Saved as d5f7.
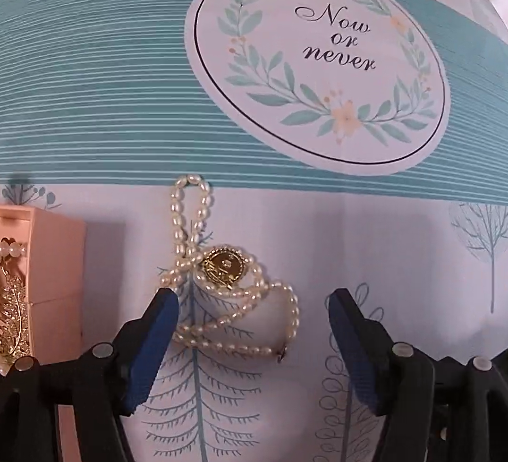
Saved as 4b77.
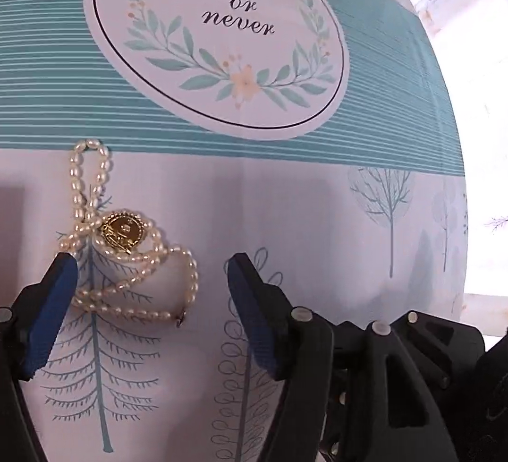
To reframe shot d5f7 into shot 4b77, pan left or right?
right
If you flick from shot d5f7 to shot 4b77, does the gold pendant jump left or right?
left
